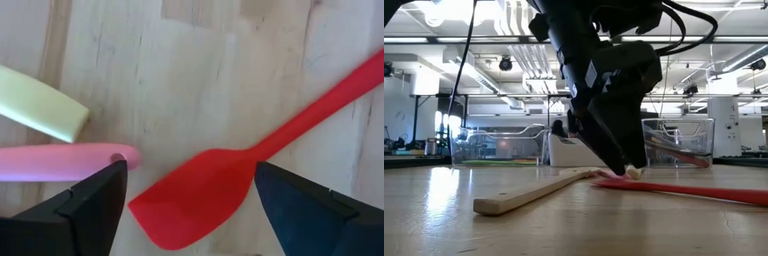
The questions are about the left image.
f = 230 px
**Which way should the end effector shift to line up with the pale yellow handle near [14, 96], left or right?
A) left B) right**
A)

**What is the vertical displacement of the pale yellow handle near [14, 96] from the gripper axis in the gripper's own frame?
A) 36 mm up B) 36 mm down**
A)

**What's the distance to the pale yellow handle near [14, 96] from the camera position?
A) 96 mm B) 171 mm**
A)

